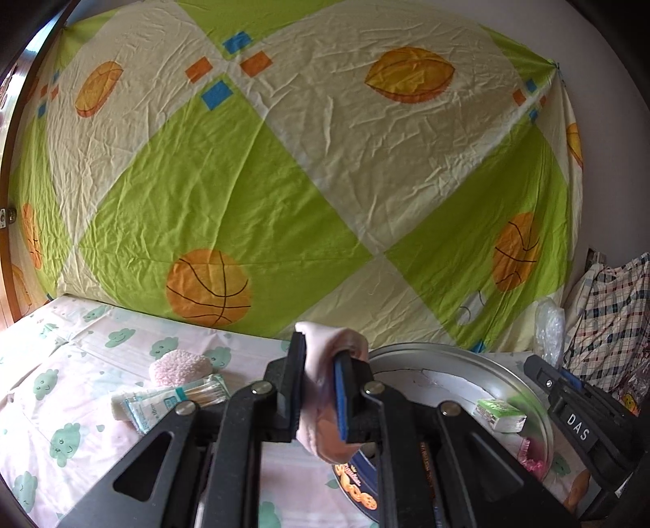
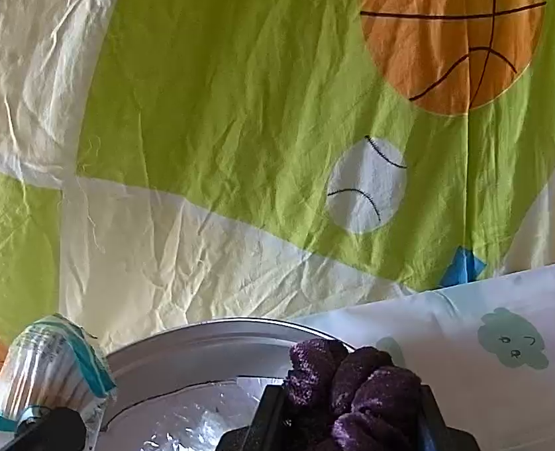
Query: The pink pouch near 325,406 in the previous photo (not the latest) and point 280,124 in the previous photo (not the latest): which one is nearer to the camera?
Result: the pink pouch near 325,406 in the previous photo (not the latest)
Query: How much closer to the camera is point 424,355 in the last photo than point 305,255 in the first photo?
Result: 9.7 centimetres
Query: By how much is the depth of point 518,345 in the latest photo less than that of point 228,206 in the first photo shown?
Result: 8.6 centimetres
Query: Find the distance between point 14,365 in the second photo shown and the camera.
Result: approximately 13.1 centimetres
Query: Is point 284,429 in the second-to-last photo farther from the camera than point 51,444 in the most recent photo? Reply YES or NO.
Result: NO
